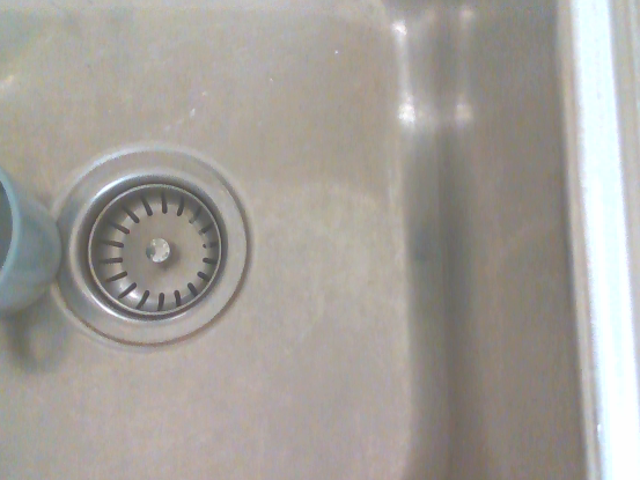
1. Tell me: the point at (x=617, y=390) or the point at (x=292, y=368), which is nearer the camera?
The point at (x=617, y=390)
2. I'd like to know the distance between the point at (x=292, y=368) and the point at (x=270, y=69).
Roughly 172mm
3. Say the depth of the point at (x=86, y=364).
Roughly 393mm
